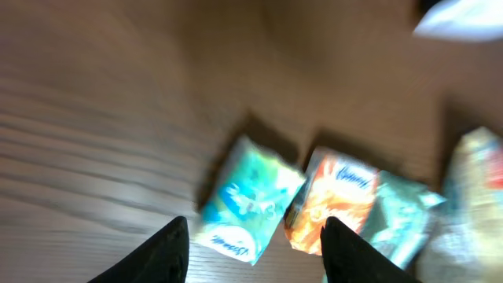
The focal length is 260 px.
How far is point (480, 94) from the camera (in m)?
0.238
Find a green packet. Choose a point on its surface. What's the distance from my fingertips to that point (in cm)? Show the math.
Where the fingertips would meet: pixel (250, 232), depth: about 9.5 cm
Green packet: pixel (259, 181), depth: about 16.8 cm
Forward = object depth - fingertip depth = 16.8 - 9.5 = 7.3 cm
Right of the fingertips: about 0.5 cm
Down from the fingertips: about -0.8 cm
Distance = sqrt(forward^2 + right^2 + down^2) = sqrt(7.3^2 + 0.5^2 + (-0.8)^2) = 7.4 cm
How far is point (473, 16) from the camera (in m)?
0.169
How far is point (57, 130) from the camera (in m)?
0.163
